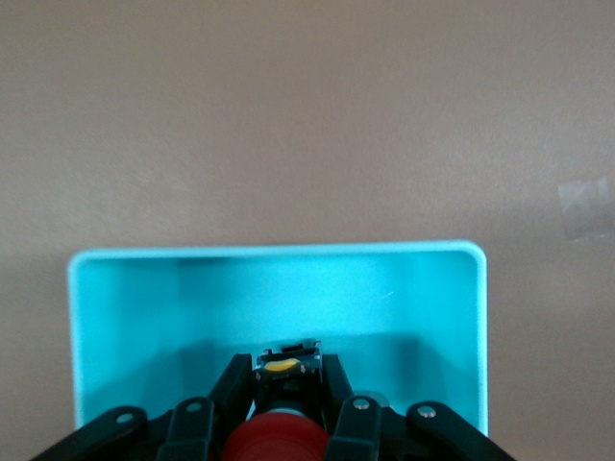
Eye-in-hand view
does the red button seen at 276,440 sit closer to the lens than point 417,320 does Yes
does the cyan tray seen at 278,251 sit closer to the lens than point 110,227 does Yes
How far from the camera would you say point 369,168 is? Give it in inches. ~7.5 inches
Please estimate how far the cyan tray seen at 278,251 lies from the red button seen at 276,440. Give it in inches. ~3.1 inches
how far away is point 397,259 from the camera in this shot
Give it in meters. ~0.189 meters
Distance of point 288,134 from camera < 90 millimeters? No
